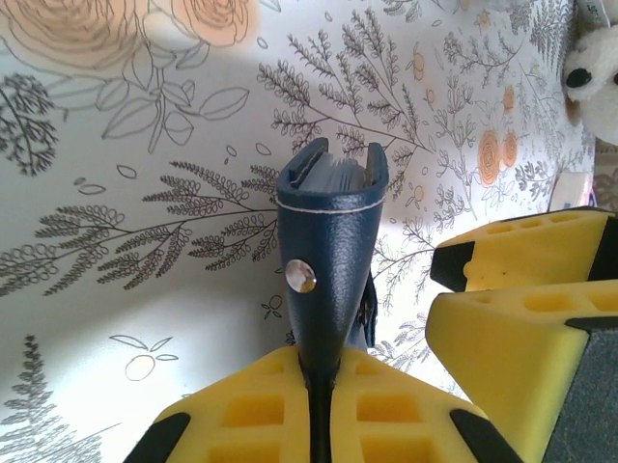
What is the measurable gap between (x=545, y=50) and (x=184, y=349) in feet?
1.260

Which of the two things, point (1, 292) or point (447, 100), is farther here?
point (447, 100)

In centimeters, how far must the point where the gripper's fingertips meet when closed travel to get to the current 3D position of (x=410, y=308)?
13.3

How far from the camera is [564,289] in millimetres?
91

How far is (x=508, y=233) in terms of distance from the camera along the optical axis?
0.474 ft

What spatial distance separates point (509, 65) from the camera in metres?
0.281

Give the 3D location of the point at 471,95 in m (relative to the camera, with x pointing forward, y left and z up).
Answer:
(0.243, -0.104, 0.089)

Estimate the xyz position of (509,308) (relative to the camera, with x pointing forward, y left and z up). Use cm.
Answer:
(8.9, -4.7, -1.8)

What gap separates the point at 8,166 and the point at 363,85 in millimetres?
136

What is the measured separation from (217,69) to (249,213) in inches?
1.91

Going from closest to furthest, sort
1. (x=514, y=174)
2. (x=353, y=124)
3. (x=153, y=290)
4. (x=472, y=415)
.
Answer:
(x=472, y=415) → (x=153, y=290) → (x=353, y=124) → (x=514, y=174)

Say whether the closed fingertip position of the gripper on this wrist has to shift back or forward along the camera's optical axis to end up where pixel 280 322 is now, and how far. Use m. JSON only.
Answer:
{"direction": "forward", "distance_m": 0.055}

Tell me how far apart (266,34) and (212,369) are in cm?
11.9

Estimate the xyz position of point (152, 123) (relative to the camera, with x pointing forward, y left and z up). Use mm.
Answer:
(108, 46, 31)

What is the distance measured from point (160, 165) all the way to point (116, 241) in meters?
0.025

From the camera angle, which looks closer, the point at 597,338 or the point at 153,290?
the point at 597,338

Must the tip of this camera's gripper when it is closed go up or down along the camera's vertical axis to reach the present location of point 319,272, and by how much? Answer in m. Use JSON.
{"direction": "up", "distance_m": 0.027}

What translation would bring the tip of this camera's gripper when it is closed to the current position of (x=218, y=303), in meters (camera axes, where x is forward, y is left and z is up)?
(0.035, 0.034, 0.010)

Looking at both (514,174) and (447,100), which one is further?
(514,174)

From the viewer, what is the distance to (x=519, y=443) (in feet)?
0.272

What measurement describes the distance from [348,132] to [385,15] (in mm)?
62

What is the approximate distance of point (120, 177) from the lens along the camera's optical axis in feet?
0.341

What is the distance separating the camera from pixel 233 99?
0.126 m

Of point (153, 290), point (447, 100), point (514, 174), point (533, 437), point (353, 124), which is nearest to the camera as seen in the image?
point (533, 437)

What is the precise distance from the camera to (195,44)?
0.377 ft

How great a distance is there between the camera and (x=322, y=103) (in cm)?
15.3

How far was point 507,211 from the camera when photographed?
0.997 ft
